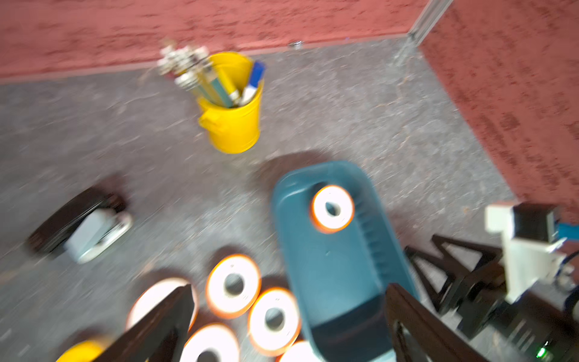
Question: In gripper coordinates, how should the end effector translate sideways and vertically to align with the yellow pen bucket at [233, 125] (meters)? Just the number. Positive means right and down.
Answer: [-0.077, -0.020]

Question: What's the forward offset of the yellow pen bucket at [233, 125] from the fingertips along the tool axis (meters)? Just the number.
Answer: 0.232

